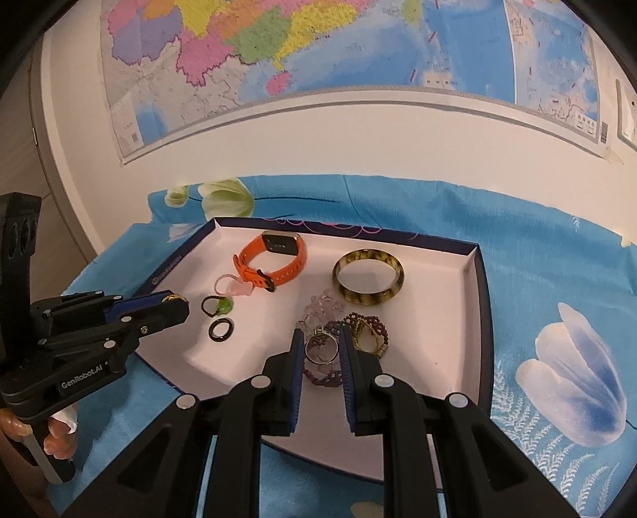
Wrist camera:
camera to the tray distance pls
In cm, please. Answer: About 16.5 cm.
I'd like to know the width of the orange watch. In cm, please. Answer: About 6.6 cm.
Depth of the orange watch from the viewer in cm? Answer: About 23.7 cm.
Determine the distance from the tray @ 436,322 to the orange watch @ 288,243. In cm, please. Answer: About 15.3 cm.
